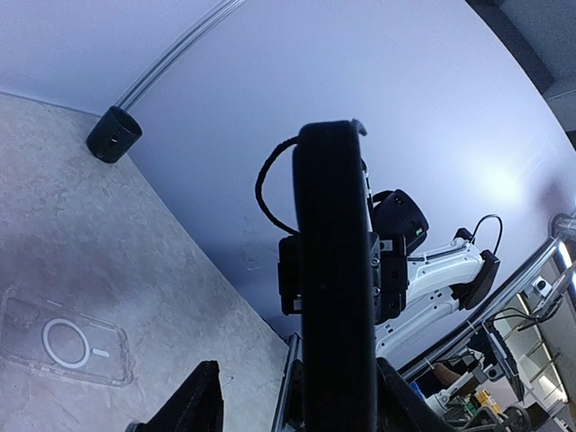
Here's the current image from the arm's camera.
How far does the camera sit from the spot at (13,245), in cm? 25.6
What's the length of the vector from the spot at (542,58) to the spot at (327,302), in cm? 369.5
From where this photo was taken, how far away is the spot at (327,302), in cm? 5.0
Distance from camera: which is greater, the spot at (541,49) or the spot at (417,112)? spot at (541,49)
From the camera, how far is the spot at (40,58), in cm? 40.4
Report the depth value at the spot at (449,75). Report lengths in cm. 65.3
